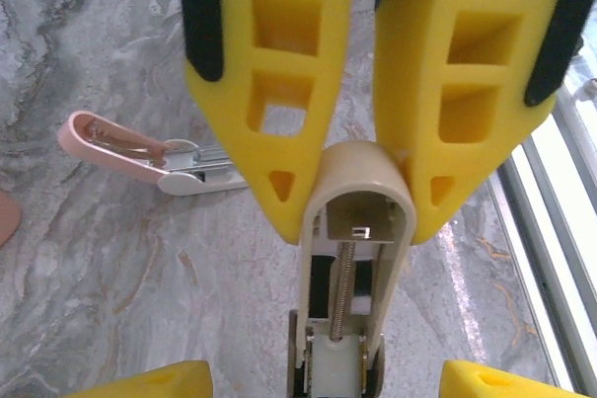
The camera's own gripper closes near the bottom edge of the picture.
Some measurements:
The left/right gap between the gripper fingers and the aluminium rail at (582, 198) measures 16.6 cm right.
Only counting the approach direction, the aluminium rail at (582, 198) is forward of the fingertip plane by 16.8 cm.
